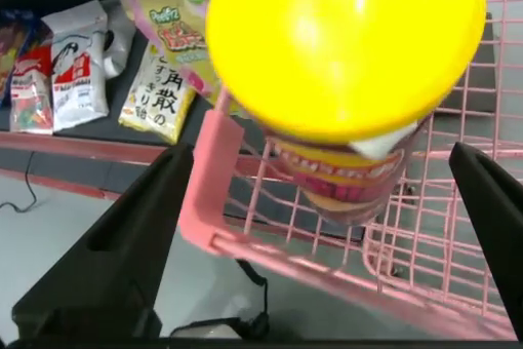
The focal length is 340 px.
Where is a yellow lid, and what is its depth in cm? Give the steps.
Pixel: (342, 52)
Endpoints: (212, 61), (470, 61)
Size in pixels = 470 − 212 = 258 px
True size ≈ 6.1 cm
Distance from the camera = focal length × true size / size in pixels = 340 × 6.1 / 258 = 8.0 cm
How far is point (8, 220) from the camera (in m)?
1.345
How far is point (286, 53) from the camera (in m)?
0.078
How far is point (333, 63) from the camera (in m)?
0.076
